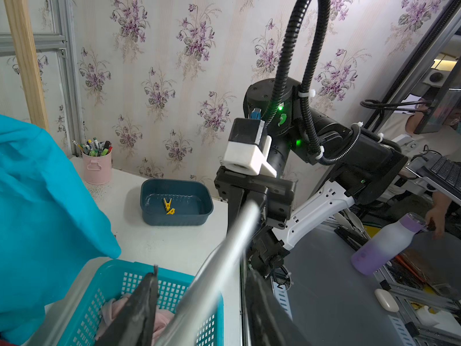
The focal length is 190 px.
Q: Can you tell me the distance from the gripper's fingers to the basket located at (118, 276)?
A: 15.5 in
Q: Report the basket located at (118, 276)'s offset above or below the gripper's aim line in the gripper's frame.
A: 11.2 in down
